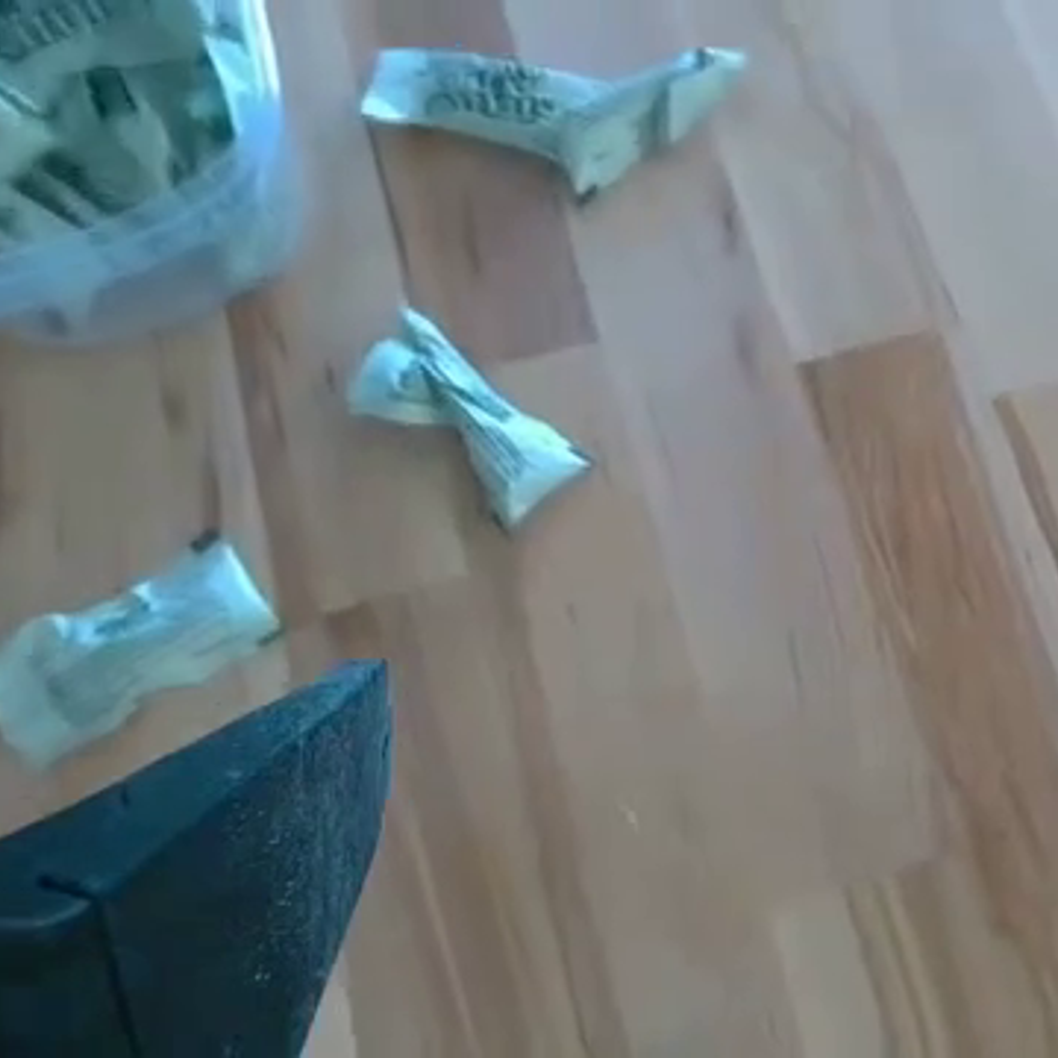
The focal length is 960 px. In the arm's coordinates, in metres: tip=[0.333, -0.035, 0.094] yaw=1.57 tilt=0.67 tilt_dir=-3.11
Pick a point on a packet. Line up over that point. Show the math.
Packet: at (418, 386)
Going straight down, the gripper lands at: (718, 763)
Error right in the image ~ -0.068 m
Error up in the image ~ 0.083 m
Image right, in the arm's axes = (cos(yaw), sin(yaw)) = (cos(1.57), sin(1.57)) = (0.001, 1.000)
Image up, in the arm's axes = (-sin(yaw), cos(yaw)) = (-1.000, 0.001)
Move = error right * image right + error up * image up = -0.068 * (0.001, 1.000) + 0.083 * (-1.000, 0.001) = (-0.083, -0.068) m
Goal = tip + move = (0.333, -0.035) + (-0.083, -0.068) = (0.250, -0.103) m
Distance to move = sqrt((-0.083)**2 + (-0.068)**2) = 0.107 m
Lined up before the move (within 0.02 m)? 0.107 >= 0.02, so no
